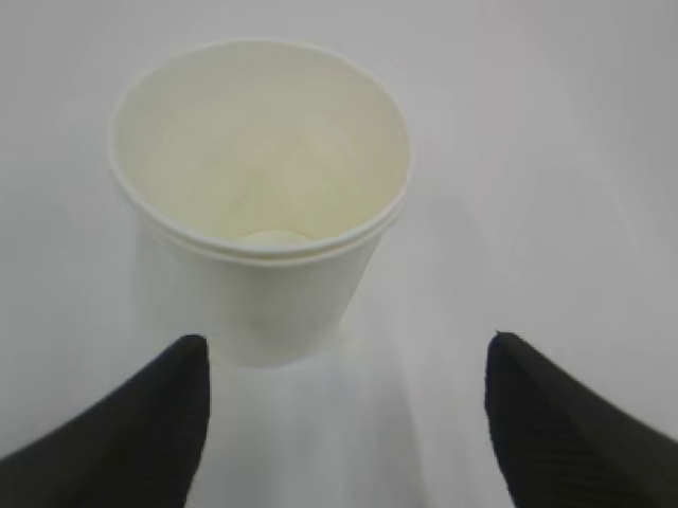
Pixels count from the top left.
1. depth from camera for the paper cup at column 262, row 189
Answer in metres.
~0.184 metres
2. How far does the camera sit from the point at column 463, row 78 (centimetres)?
~28.4 centimetres
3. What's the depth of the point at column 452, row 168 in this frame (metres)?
~0.243 metres
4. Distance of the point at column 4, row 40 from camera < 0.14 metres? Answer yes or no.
no
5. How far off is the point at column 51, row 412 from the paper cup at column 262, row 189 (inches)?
~3.8 inches
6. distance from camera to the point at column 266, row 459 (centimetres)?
~16.2 centimetres
